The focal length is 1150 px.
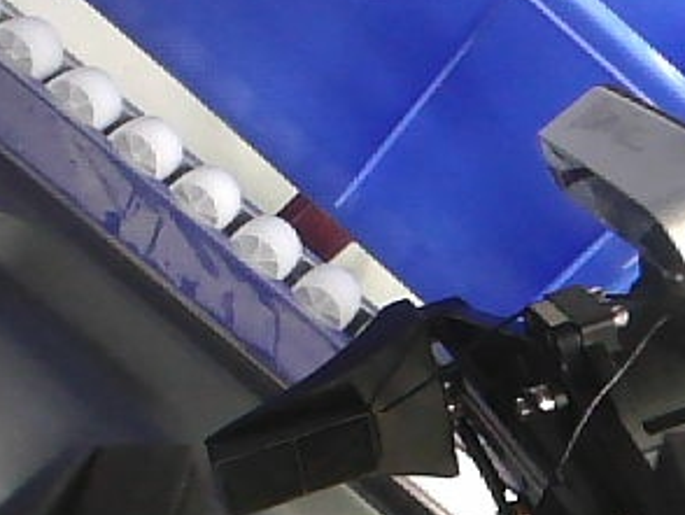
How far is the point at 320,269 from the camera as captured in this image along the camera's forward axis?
53.1cm

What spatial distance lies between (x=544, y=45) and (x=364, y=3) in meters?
0.08

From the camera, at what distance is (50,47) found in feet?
1.78

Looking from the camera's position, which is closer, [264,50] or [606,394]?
[606,394]

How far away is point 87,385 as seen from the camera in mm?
401

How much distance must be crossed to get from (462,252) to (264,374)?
14.0 centimetres

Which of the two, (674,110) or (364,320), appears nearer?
(674,110)

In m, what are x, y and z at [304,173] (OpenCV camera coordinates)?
(-0.018, -0.040, 0.548)

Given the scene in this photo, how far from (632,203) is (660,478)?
15.9cm

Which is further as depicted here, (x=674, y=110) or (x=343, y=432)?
(x=674, y=110)

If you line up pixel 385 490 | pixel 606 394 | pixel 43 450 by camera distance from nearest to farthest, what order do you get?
pixel 606 394 → pixel 43 450 → pixel 385 490

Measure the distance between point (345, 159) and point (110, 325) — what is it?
16.0 centimetres

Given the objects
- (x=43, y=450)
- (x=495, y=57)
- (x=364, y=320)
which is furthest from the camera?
(x=364, y=320)

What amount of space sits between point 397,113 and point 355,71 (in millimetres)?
27

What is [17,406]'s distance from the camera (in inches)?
15.09

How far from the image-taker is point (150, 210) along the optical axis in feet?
1.49

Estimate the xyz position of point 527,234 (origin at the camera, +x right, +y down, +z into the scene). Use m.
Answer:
(0.083, -0.010, 0.510)

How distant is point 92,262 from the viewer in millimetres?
425

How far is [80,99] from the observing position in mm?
532

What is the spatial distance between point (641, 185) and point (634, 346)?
41 mm

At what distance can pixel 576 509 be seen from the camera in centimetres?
25.1

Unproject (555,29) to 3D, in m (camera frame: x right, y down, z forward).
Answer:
(0.086, -0.093, 0.459)

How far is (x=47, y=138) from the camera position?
45.4 centimetres
